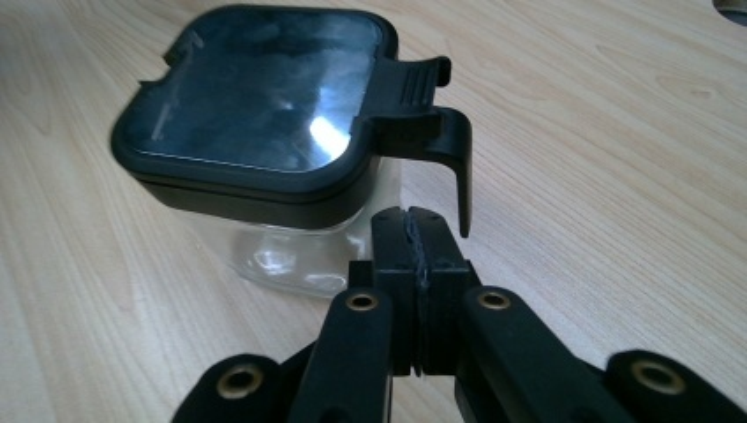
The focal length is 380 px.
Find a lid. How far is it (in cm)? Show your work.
Pixel: (286, 99)
Endpoints: (125, 110), (467, 125)
Size in pixels = √((467 - 125)² + (125 - 110)²) = 342 px
Actual size ≈ 9.8 cm
Distance = focal length × actual size / size in pixels = 380 × 9.8 / 342 = 10.9 cm
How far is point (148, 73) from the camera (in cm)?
25.6
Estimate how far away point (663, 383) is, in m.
0.054
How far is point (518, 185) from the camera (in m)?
0.191
